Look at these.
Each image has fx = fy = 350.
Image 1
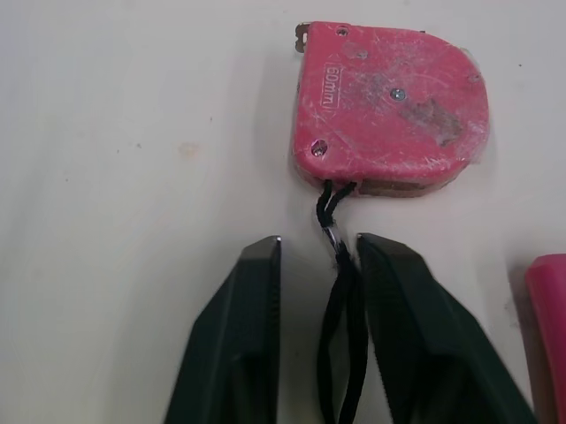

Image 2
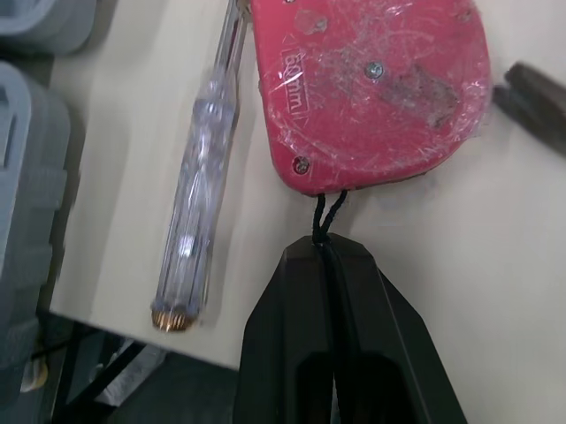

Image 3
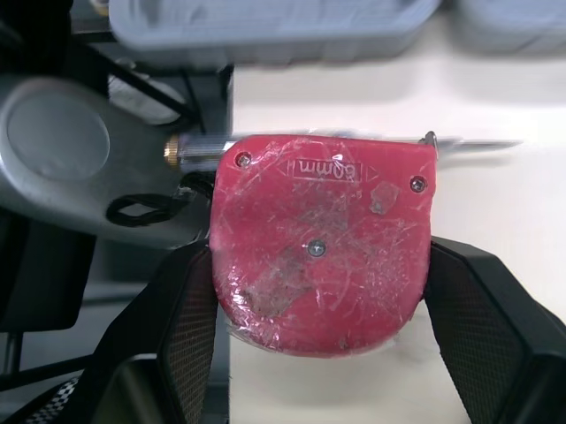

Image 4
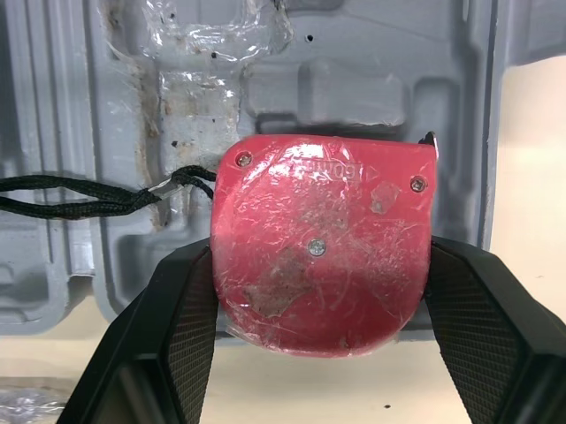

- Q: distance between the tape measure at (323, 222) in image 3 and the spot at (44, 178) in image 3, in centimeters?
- My estimate is 19 cm.
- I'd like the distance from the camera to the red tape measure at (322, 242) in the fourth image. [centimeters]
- 9 cm.
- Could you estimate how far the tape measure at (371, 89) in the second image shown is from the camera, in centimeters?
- The depth is 9 cm.
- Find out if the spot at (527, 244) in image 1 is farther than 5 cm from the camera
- yes
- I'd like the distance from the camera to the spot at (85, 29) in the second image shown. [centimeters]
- 11 cm or so.
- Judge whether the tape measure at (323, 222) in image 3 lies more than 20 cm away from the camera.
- no
